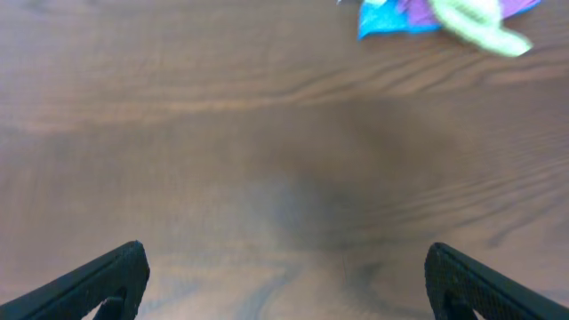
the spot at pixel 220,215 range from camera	27.5 cm
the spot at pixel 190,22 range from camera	40.4 cm
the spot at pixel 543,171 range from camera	28.2 cm
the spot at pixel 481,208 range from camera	26.8 cm
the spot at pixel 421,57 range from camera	35.7 cm
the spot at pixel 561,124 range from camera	30.5 cm
